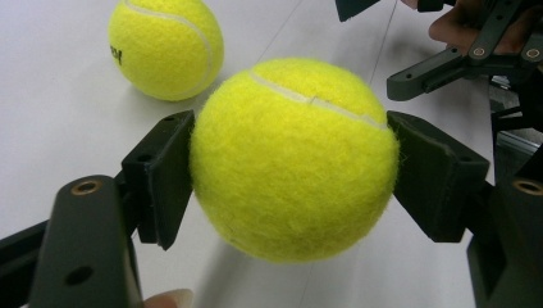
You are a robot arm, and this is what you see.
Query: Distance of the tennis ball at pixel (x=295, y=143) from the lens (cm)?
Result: 7.5
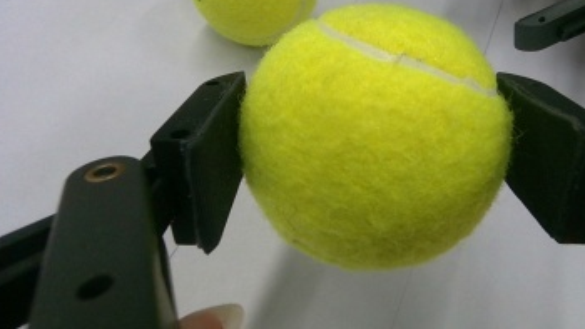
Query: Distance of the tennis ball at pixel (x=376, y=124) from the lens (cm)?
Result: 7.5
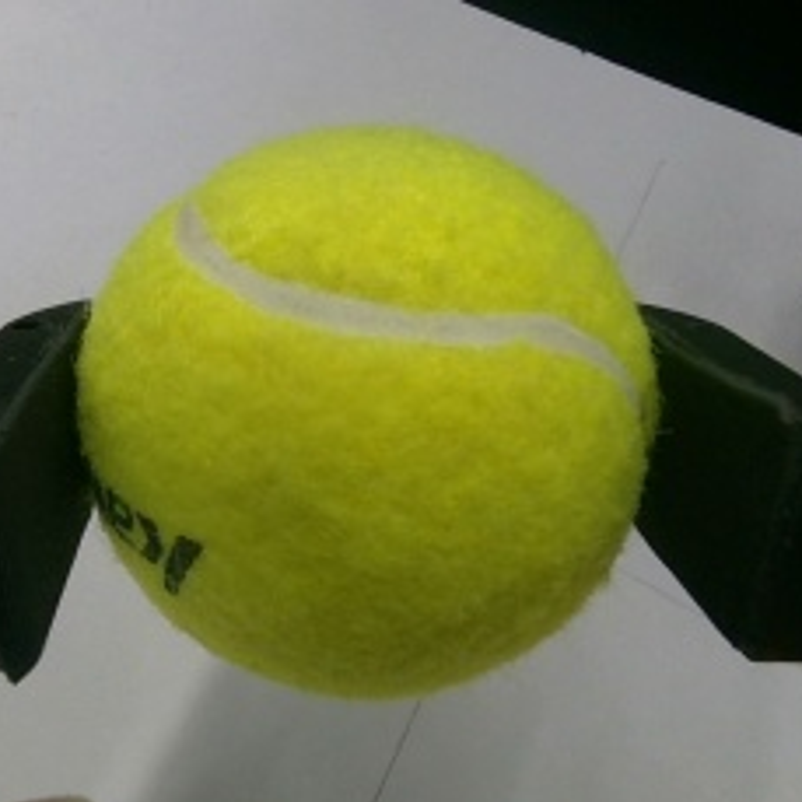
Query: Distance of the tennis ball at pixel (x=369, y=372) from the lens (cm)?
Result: 7.2
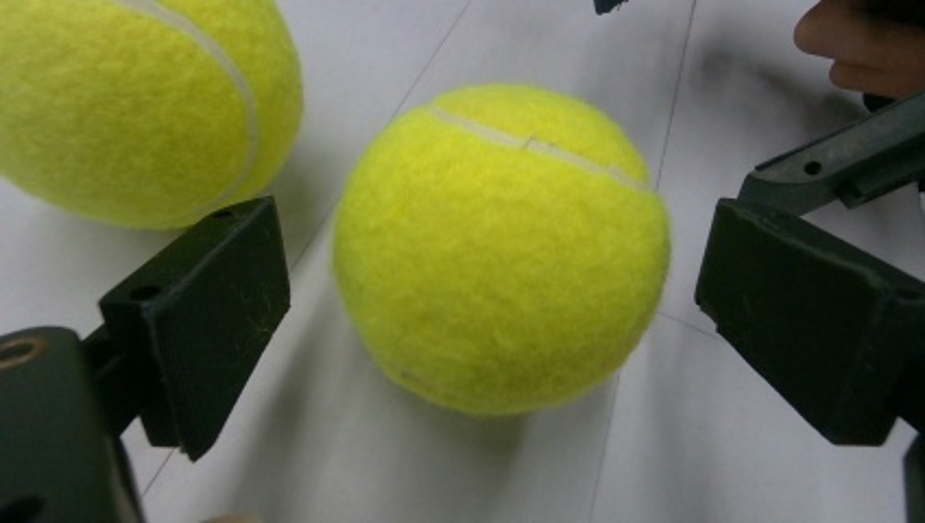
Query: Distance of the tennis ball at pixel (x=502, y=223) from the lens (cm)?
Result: 7.0
